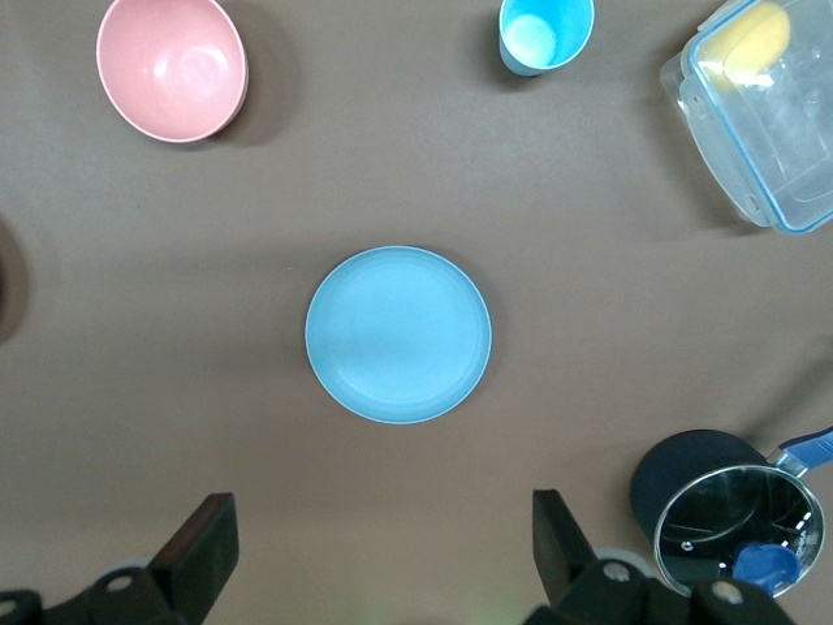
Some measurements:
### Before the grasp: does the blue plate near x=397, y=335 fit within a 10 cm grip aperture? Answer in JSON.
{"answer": false}

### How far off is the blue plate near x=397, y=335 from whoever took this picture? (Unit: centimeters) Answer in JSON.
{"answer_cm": 56.8}

